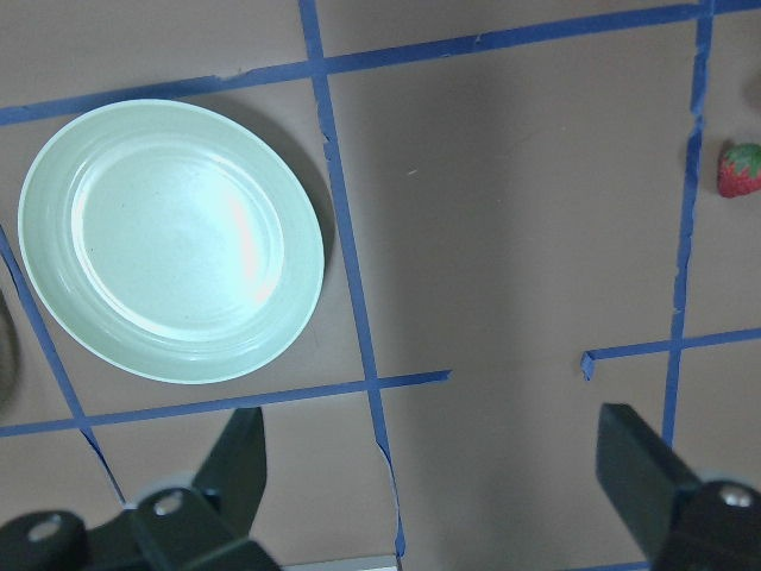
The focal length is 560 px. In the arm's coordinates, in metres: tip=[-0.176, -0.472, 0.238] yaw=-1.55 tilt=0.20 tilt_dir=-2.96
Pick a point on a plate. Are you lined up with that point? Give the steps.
Plate: pixel (170, 237)
Spot straight below the gripper: (402, 205)
Gap right in the image ≈ -0.158 m
Gap up in the image ≈ -0.017 m
Image right, in the arm's axes = (cos(yaw), sin(yaw)) = (cos(-1.55), sin(-1.55)) = (0.021, -1.000)
Image up, in the arm's axes = (-sin(yaw), cos(yaw)) = (1.000, 0.021)
Move = gap right × image right + gap up × image up = -0.158 × (0.021, -1.000) + (-0.017) × (1.000, 0.021) = (-0.020, 0.158) m
New position = tip + move = (-0.176, -0.472) + (-0.020, 0.158) = (-0.196, -0.314) m
Distance to move = √((-0.020)² + 0.158²) = 0.159 m
Lined up (within 0.02 m)? 0.159 ≥ 0.02, so no
